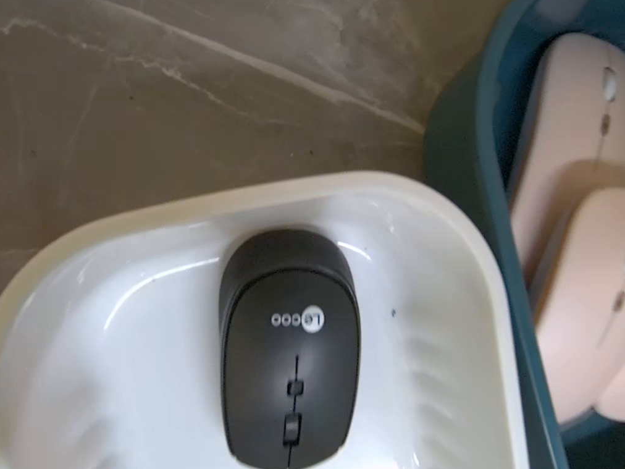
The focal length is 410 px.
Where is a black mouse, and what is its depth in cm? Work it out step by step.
Pixel: (288, 291)
Opposite edges: (221, 351), (358, 348)
Apparent span = sqrt((358 - 221)^2 + (351 - 348)^2) = 137 px
True span ≈ 5.5 cm
Distance from the camera = focal length * true span / apparent span = 410 * 5.5 / 137 = 16.5 cm
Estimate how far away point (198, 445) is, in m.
0.187
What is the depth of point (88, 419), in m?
0.173
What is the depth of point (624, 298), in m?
0.172
